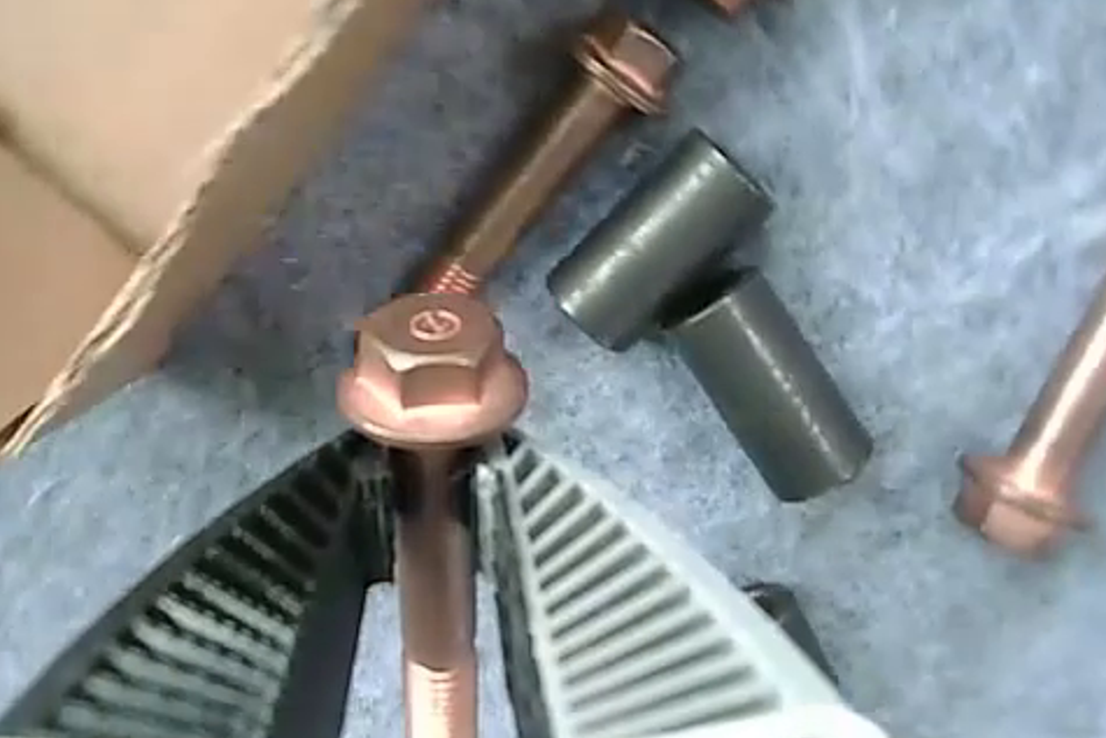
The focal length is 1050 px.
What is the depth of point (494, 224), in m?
0.171
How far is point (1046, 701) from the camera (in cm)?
17.5
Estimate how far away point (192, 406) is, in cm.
20.0
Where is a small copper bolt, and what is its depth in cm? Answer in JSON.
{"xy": [629, 61], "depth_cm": 15.5}
